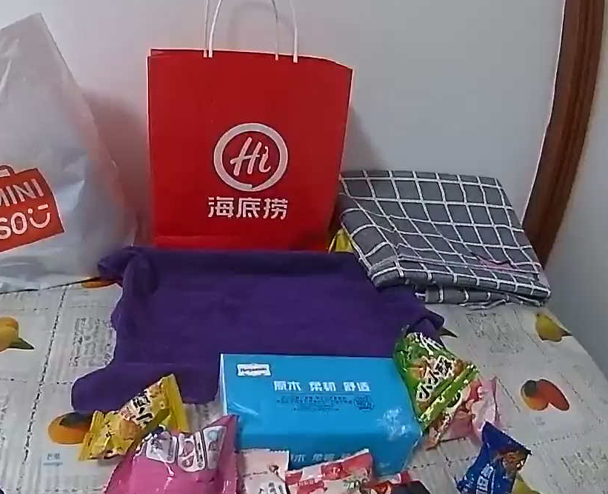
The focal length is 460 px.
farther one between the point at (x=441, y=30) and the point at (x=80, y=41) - The point at (x=441, y=30)
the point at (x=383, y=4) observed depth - 593 millimetres
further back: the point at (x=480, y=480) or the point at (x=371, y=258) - The point at (x=371, y=258)
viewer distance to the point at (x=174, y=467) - 243 millimetres
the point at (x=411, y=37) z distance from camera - 625 millimetres
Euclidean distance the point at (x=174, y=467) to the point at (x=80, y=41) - 526 millimetres
